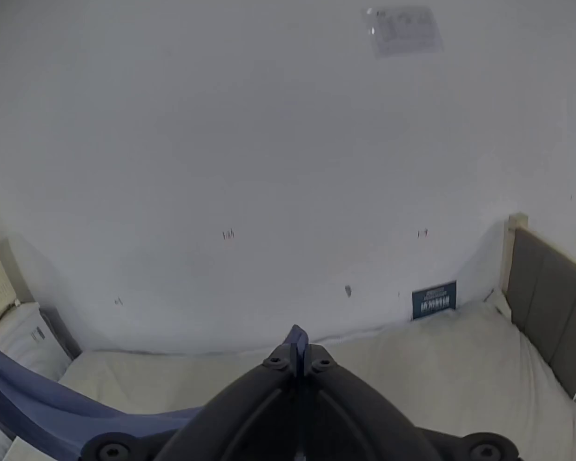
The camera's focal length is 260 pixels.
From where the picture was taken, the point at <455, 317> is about 77.8 cm away.
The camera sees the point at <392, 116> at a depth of 68.2 cm.
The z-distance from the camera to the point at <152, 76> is 67.7 cm.
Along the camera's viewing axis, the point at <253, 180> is 77.2 cm out.
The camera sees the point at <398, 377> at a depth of 64.5 cm.
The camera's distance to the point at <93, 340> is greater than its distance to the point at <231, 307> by 18.1 cm.
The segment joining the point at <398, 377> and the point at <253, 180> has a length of 71.9 cm.
